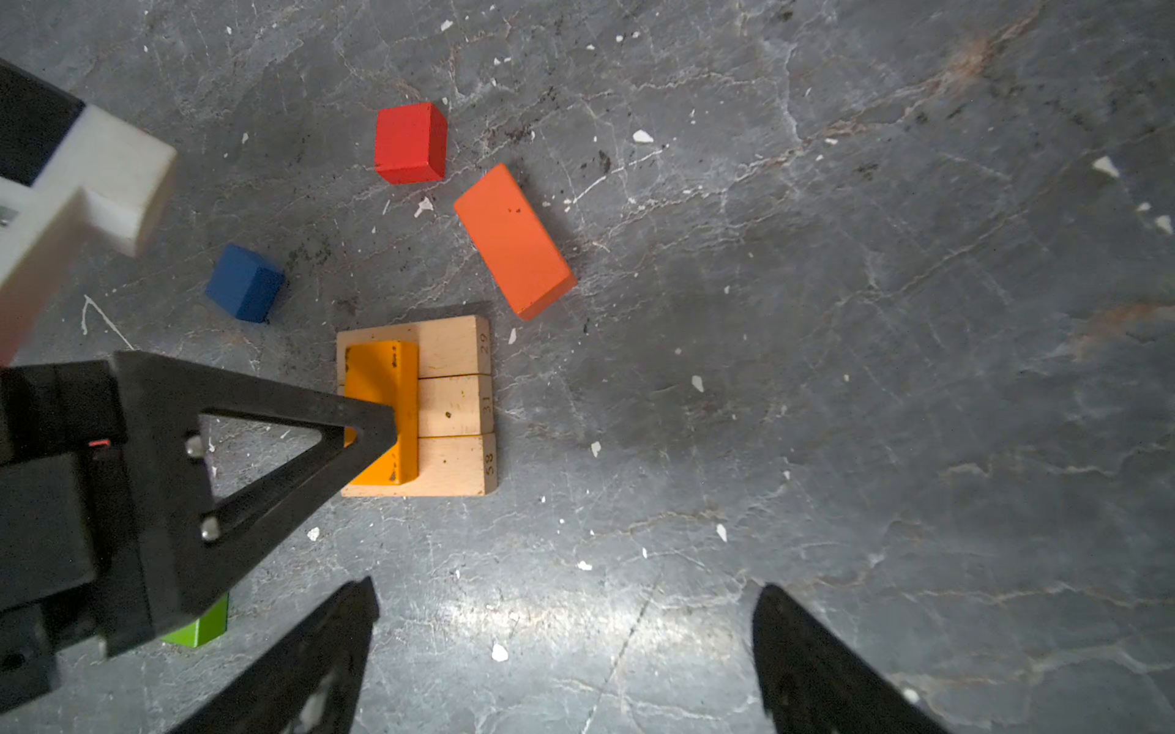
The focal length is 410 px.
The red cube at pixel x=410, y=143 sits toward which compass direction, east or west, if this photo was taken with the camera level and looking north? west
Reading the picture like a line of English text, which of the blue cube at pixel x=244, y=283 or the red-orange bar would you reach last? the red-orange bar
When the blue cube at pixel x=244, y=283 and the red-orange bar are slid together sideways, which edge of the red-orange bar makes contact, right or left? left
If the gripper is at the image centre, which way, left or right, must it move in the image to get away from the red cube at pixel x=410, y=143? right
